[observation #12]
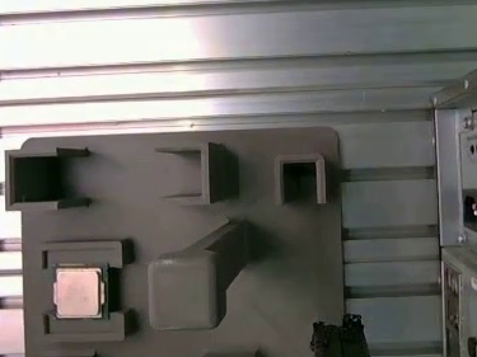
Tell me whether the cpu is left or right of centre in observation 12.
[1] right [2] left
[2] left

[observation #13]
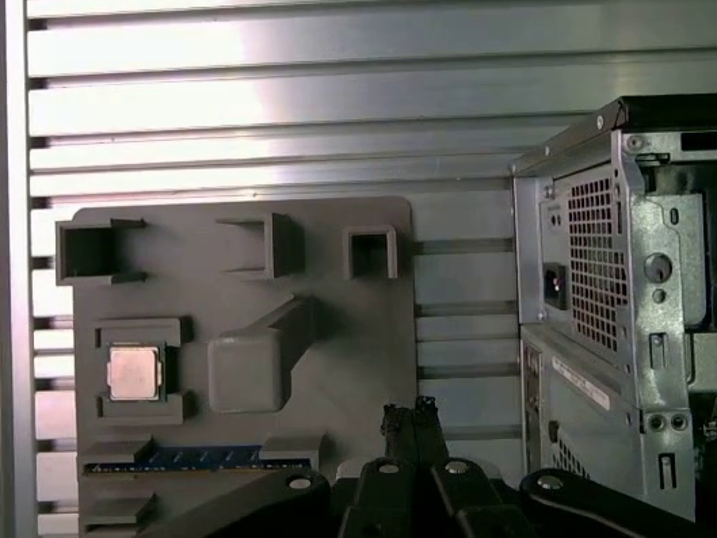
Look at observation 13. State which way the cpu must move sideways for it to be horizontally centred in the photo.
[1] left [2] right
[2] right

